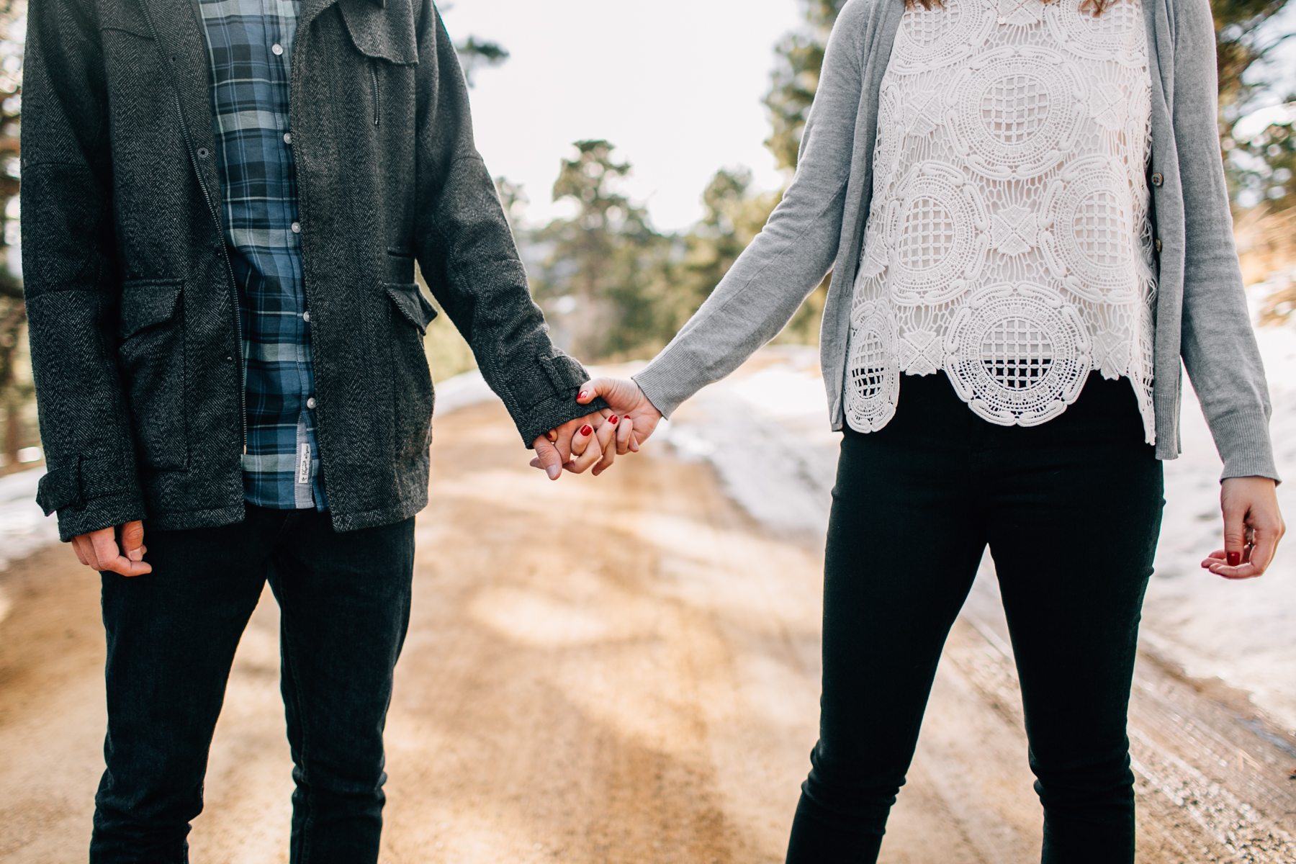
Estimate the real-world distance between the point at (1080, 263) and the jacket cuff @ (84, 500). Round it.
Answer:
1.17 metres.
depth of the jacket cuff @ (84, 500)
Round it.
Answer:
1.05 metres.
What's the depth to the point at (1080, 263)? Round it.
Answer:
1.11 metres.
What's the distance between the point at (863, 612) and the point at (174, 670)? Round it.
Answer:
0.84 metres.
Give me the range from the camera to the point at (863, 612). Round it.
Answer:
1.19 metres.
Tell me if the point at (894, 298) is beyond 0.87 metres from the camera.
Answer:
Yes.
how about the point at (174, 670), is it farther than 2 metres from the camera
Answer:
No.
